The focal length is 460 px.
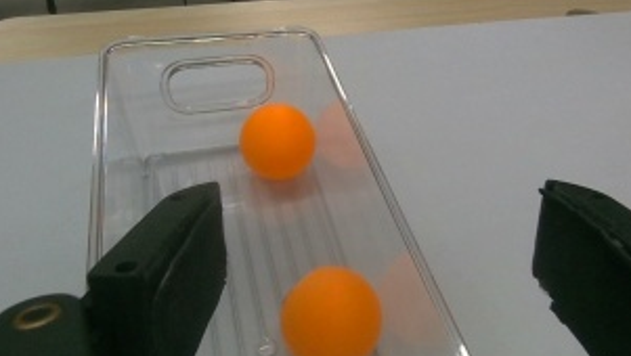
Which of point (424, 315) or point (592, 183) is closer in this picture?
point (424, 315)

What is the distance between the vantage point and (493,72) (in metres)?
0.340

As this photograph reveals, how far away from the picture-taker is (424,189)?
259 millimetres

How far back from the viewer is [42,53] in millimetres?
357

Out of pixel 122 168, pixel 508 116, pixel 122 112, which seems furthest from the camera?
pixel 508 116

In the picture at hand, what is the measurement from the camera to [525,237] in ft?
0.791

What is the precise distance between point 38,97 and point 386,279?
241mm

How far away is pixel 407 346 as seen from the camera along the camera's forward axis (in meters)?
0.198

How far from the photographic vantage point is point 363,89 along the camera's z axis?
315 mm

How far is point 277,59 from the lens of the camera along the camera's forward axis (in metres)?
0.237

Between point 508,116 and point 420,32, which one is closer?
point 508,116

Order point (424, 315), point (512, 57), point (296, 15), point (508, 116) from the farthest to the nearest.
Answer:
1. point (296, 15)
2. point (512, 57)
3. point (508, 116)
4. point (424, 315)

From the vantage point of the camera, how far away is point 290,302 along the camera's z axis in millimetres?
174

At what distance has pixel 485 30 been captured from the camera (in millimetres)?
377

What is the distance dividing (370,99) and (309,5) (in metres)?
0.164

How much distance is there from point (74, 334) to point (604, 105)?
366mm

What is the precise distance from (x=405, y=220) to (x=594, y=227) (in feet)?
0.539

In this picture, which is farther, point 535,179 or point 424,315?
point 535,179

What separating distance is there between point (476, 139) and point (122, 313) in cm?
26.4

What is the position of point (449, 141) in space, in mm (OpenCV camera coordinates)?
(86, -23, 287)

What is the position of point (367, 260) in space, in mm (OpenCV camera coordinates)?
(27, 41, 226)

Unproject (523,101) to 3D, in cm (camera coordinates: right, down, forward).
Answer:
(14.9, -5.5, 32.0)

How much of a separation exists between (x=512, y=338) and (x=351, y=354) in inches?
3.35
